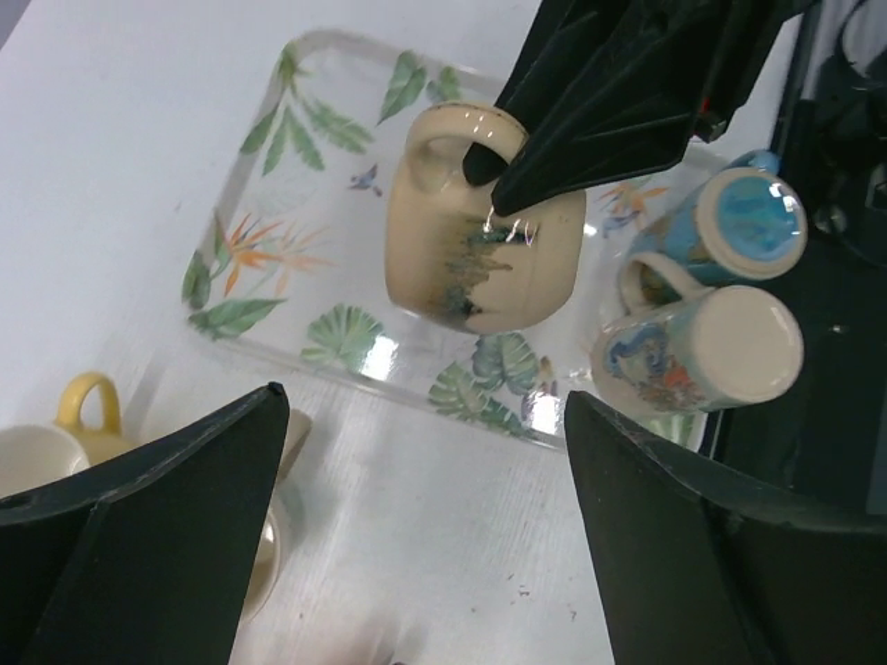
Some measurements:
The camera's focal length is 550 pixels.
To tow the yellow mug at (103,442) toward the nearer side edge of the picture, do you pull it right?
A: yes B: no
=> B
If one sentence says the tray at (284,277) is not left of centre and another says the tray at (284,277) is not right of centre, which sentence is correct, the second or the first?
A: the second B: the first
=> A
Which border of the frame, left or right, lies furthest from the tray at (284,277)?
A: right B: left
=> A
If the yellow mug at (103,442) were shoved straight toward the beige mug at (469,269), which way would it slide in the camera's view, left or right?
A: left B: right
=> B
